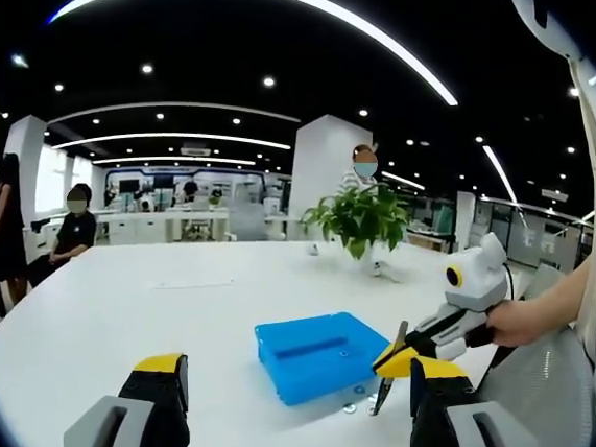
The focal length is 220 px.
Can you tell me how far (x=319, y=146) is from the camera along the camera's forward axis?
127.32 inches

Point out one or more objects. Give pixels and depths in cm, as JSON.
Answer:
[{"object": "potted plant", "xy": [360, 218], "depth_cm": 68.0}, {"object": "tweezers", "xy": [385, 382], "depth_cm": 17.6}, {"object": "container", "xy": [315, 354], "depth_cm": 30.0}]

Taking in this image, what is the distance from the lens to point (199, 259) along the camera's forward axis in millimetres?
765

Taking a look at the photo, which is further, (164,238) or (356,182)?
(164,238)

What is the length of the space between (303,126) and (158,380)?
407.2cm

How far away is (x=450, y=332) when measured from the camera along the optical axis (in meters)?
0.165

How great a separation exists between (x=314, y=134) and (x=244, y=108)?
4.370 feet

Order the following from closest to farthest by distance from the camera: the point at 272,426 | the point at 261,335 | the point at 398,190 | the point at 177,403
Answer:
1. the point at 177,403
2. the point at 272,426
3. the point at 261,335
4. the point at 398,190

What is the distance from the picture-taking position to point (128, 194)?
393.6 cm

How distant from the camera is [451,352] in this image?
14.9 cm

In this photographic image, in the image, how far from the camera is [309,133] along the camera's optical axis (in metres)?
3.520

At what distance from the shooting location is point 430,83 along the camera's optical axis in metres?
1.704

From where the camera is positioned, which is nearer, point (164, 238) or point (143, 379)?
point (143, 379)

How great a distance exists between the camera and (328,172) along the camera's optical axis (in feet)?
10.215

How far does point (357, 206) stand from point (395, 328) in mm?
429

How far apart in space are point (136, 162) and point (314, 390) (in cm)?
655.5

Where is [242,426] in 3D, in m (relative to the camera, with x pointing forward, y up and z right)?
(0.154, -0.212, -0.062)

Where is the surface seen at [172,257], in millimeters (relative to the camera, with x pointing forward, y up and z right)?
(761, -119, -493)
